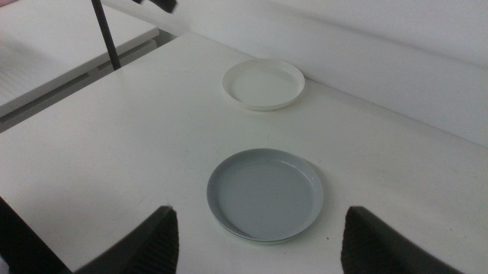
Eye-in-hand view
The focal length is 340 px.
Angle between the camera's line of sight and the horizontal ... 44 degrees
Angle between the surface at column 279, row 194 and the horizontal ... 2 degrees
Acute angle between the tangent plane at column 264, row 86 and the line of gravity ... 89 degrees
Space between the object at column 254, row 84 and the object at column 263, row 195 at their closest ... 12 centimetres
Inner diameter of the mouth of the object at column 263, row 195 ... 17 centimetres
